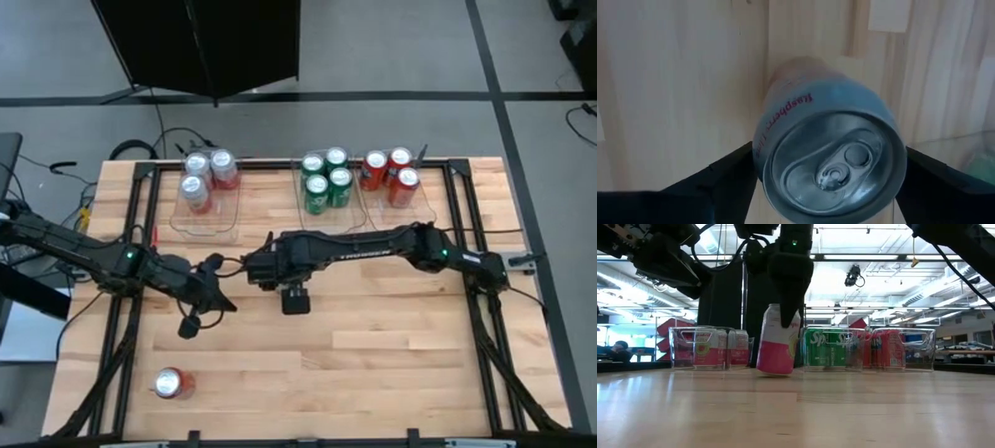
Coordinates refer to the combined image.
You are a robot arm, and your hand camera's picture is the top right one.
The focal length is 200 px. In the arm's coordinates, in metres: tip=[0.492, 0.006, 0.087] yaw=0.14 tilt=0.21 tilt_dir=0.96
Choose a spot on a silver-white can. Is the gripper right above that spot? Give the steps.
Silver-white can: pixel (830, 163)
Going straight down, the gripper lands at: (817, 147)
Error right in the image ≈ -0.003 m
Error up in the image ≈ 0.006 m, after correcting for the viewing angle (in raw pixels, the point is below the landing spot)
Image right, in the arm's axes = (cos(yaw), sin(yaw)) = (cos(0.14), sin(0.14)) = (0.990, 0.140)
Image up, in the arm's axes = (-sin(yaw), cos(yaw)) = (-0.140, 0.990)
Move = error right × image right + error up × image up = -0.003 × (0.990, 0.140) + 0.006 × (-0.140, 0.990) = (-0.004, 0.006) m
Goal = tip + move = (0.492, 0.006) + (-0.004, 0.006) = (0.488, 0.012) m
Distance to move = √((-0.004)² + 0.006²) = 0.007 m
Lined up (within 0.02 m)? 0.007 < 0.02, so yes
